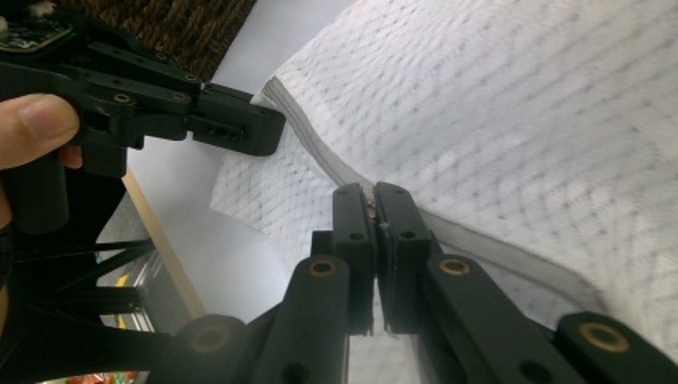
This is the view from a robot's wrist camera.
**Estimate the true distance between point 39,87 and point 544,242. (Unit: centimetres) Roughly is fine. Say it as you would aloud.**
sixteen centimetres

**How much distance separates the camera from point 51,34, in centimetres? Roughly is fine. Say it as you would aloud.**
twelve centimetres

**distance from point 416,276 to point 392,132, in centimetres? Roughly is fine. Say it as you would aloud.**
eight centimetres

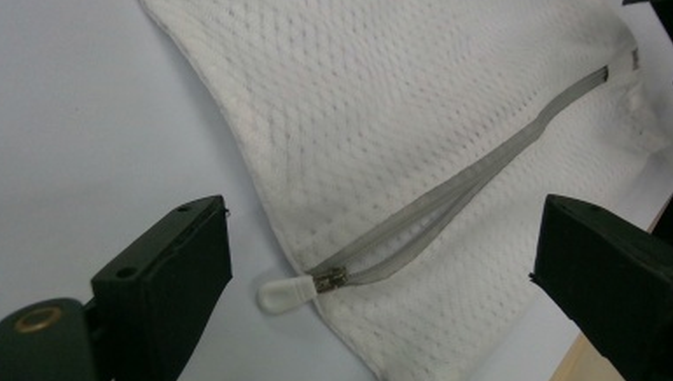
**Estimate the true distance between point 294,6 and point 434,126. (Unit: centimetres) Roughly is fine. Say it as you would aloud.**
eight centimetres

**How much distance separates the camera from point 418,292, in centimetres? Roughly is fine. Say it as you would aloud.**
sixteen centimetres

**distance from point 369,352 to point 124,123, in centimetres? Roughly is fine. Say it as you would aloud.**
twelve centimetres

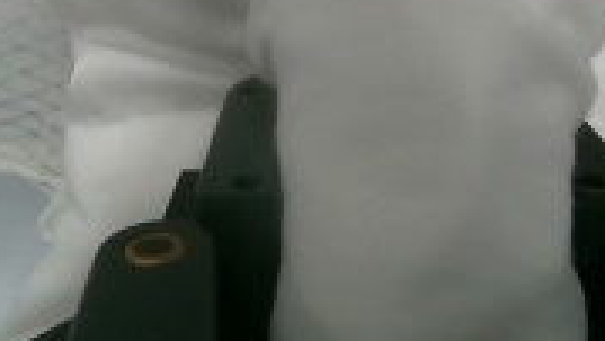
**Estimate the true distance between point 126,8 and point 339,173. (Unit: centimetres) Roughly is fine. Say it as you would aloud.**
six centimetres

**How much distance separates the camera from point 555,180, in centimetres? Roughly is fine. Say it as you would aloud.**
eight centimetres

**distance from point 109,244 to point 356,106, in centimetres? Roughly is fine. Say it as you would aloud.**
three centimetres

